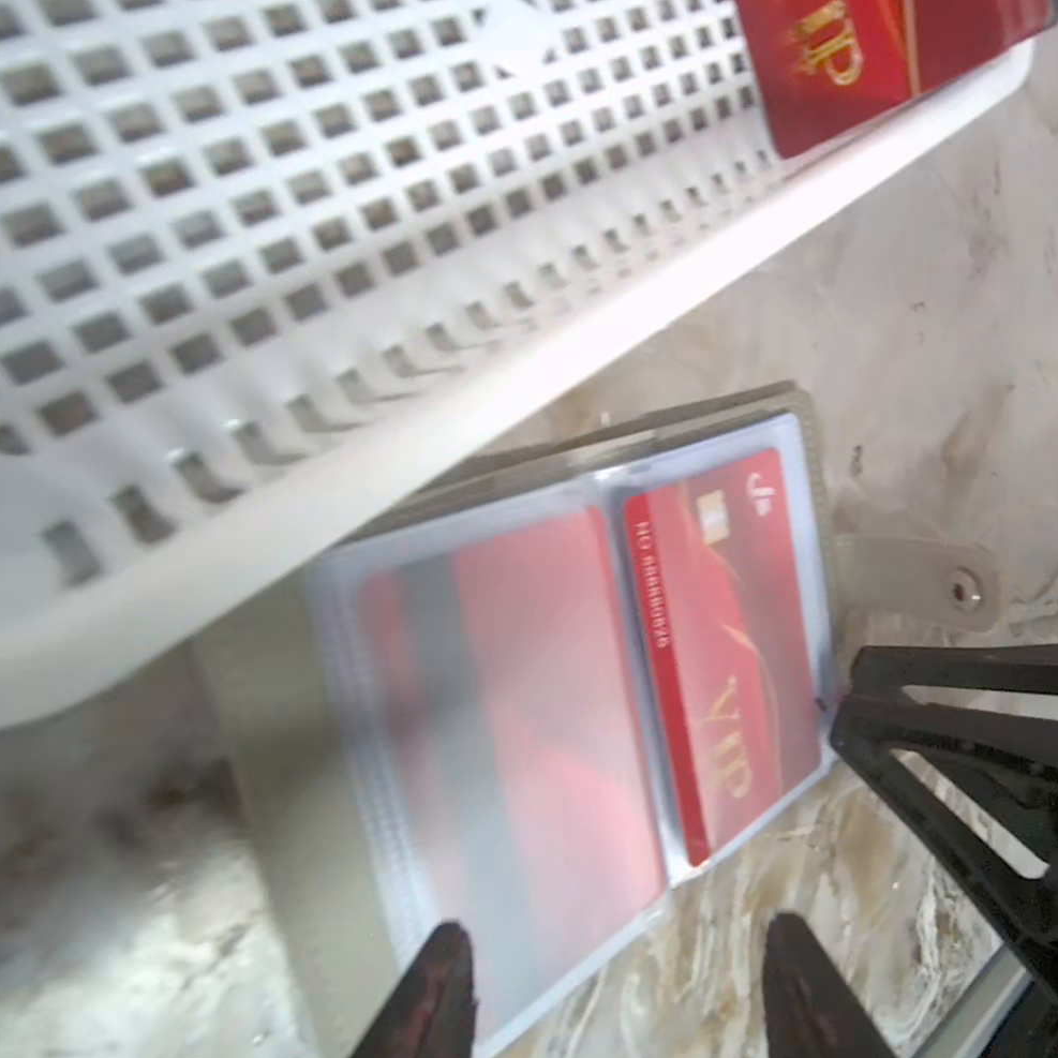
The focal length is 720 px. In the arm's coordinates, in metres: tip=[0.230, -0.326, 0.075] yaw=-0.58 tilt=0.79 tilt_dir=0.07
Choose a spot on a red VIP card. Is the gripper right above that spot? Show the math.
Red VIP card: at (706, 529)
Where the gripper would land: (420, 813)
Gap right in the picture ≈ 0.074 m
Gap up in the picture ≈ 0.053 m
Picture right, in the arm's axes = (cos(yaw), sin(yaw)) = (cos(-0.58), sin(-0.58)) = (0.836, -0.548)
Picture up, in the arm's axes = (-sin(yaw), cos(yaw)) = (0.548, 0.836)
Move = gap right * picture right + gap up * picture up = 0.074 * (0.836, -0.548) + 0.053 * (0.548, 0.836) = (0.091, 0.004) m
Goal = tip + move = (0.230, -0.326) + (0.091, 0.004) = (0.321, -0.322) m
Length of the move = sqrt(0.091^2 + 0.004^2) = 0.091 m
Lined up (within 0.02 m)? 0.091 >= 0.02, so no
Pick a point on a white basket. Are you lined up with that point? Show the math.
White basket: at (127, 211)
Where the gripper would land: (420, 813)
Gap right in the picture ≈ -0.047 m
Gap up in the picture ≈ 0.099 m
Picture right, in the arm's axes = (cos(yaw), sin(yaw)) = (cos(-0.58), sin(-0.58)) = (0.836, -0.548)
Picture up, in the arm's axes = (-sin(yaw), cos(yaw)) = (0.548, 0.836)
Move = gap right * picture right + gap up * picture up = -0.047 * (0.836, -0.548) + 0.099 * (0.548, 0.836) = (0.015, 0.109) m
Goal = tip + move = (0.230, -0.326) + (0.015, 0.109) = (0.245, -0.217) m
Length of the move = sqrt(0.015^2 + 0.109^2) = 0.110 m
Lined up (within 0.02 m)? 0.110 >= 0.02, so no
